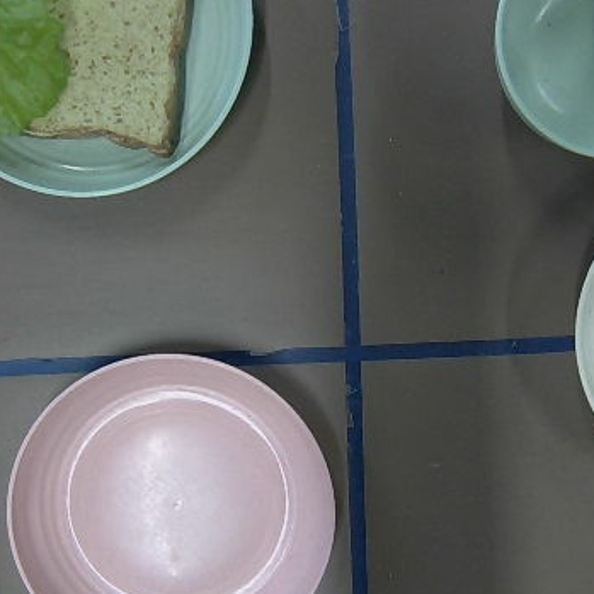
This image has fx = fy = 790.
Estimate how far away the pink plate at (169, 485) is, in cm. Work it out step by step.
True span ≈ 20.5 cm
Edge pixels: (27, 435), (317, 586)
Span in pixels = √((317 − 27)² + (586 − 435)²) = 327 px
Depth = focal length × true span / span in pixels = 790 × 20.5 / 327 = 49.5 cm
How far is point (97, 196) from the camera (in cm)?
48.9
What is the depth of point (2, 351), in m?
0.50
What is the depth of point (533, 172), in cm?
49.0
